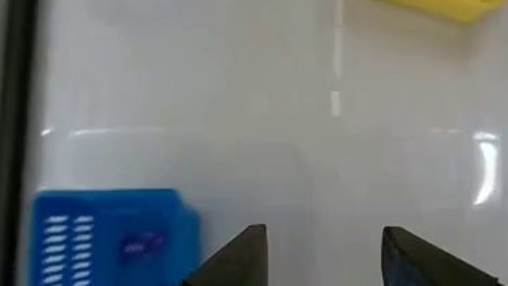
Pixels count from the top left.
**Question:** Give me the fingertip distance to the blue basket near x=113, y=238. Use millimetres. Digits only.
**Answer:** 281

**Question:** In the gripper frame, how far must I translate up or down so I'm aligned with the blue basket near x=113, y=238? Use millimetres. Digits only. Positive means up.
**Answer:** -116

